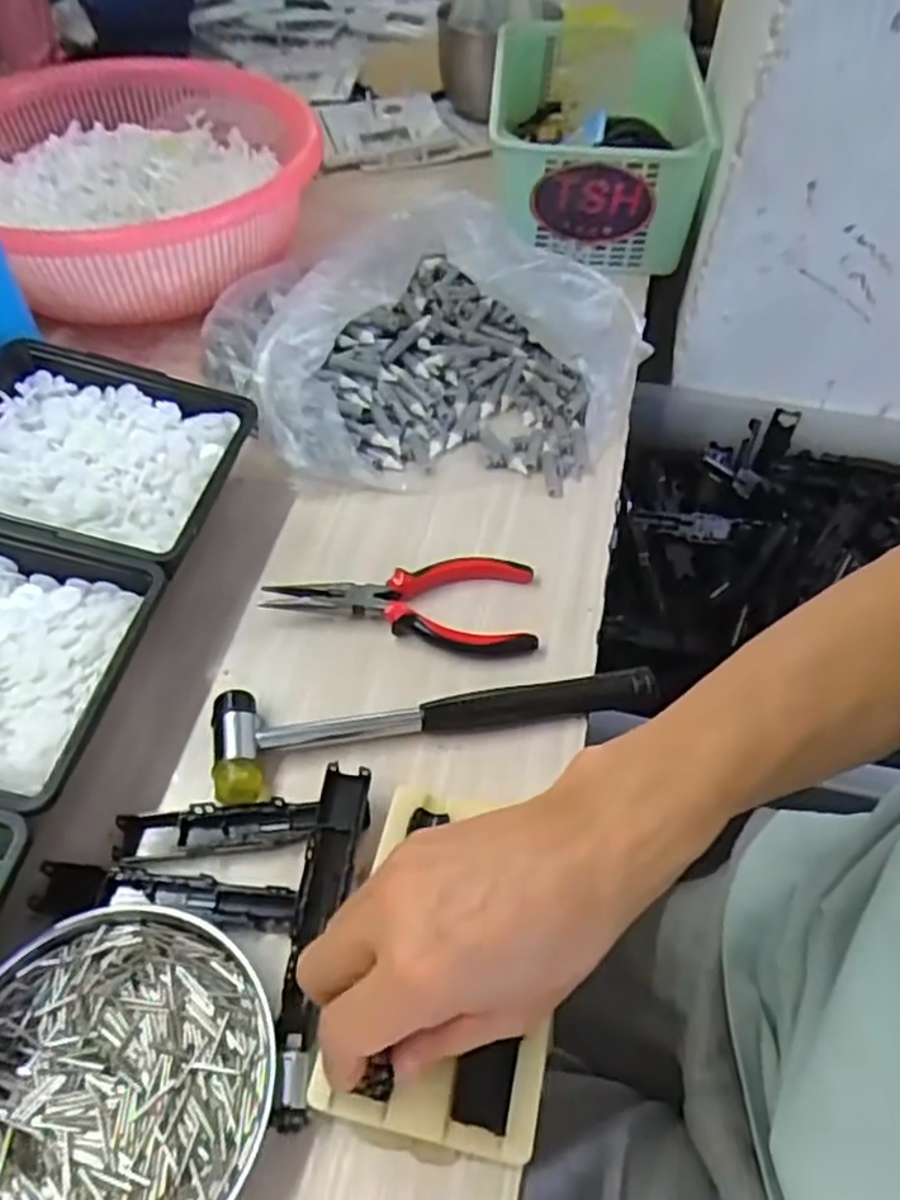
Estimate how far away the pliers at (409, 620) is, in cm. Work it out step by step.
Opposite edges: (263, 587), (526, 585)
Real size parallel to the image plane ≈ 15.6 cm
Apparent size = √((526 - 263)² + (587 - 585)²) = 263 px
Focal length ≈ 800 px
Depth = focal length × real size / apparent size = 800 × 15.6 / 263 = 47.5 cm
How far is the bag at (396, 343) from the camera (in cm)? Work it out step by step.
Opposite edges: (201, 343), (647, 343)
Real size parallel to the image plane ≈ 30.8 cm
Apparent size = 647 - 201 = 446 px
Depth = focal length × real size / apparent size = 800 × 30.8 / 446 = 55.2 cm
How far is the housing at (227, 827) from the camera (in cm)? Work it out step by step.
Opposite edges: (113, 845), (316, 821)
Real size parallel to the image plane ≈ 10.0 cm
Apparent size = √((316 - 113)² + (845 - 821)²) = 204 px
Depth = focal length × real size / apparent size = 800 × 10.0 / 204 = 39.2 cm
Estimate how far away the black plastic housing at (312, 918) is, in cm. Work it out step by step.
Opposite edges: (351, 773), (275, 1129)
Real size parallel to the image plane ≈ 16.2 cm
Apparent size = √((351 - 275)² + (1129 - 773)²) = 364 px
Depth = focal length × real size / apparent size = 800 × 16.2 / 364 = 35.6 cm
